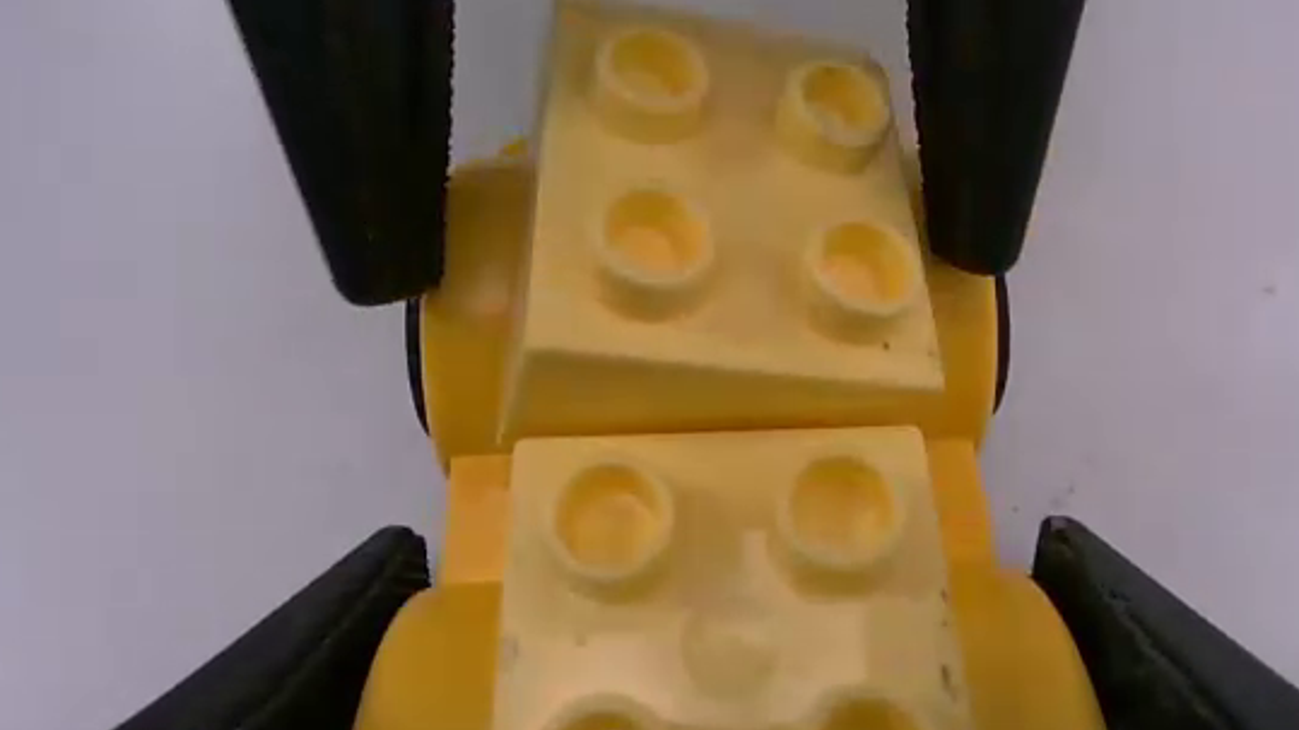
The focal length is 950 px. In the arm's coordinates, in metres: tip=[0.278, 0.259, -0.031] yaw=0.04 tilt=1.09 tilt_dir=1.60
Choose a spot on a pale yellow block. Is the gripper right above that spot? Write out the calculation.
Pale yellow block: pixel (729, 625)
Going straight down, the gripper lands at: (725, 579)
Gap right in the image ≈ 0.001 m
Gap up in the image ≈ -0.012 m
Image right, in the arm's axes = (cos(yaw), sin(yaw)) = (cos(0.04), sin(0.04)) = (0.999, 0.040)
Image up, in the arm's axes = (-sin(yaw), cos(yaw)) = (-0.040, 0.999)
Move = gap right × image right + gap up × image up = 0.001 × (0.999, 0.040) + (-0.012) × (-0.040, 0.999) = (0.001, -0.012) m
New position = tip + move = (0.278, 0.259) + (0.001, -0.012) = (0.279, 0.247) m
Length of the move = √(0.001² + (-0.012)²) = 0.012 m
Lined up (within 0.02 m)? 0.012 < 0.02, so yes
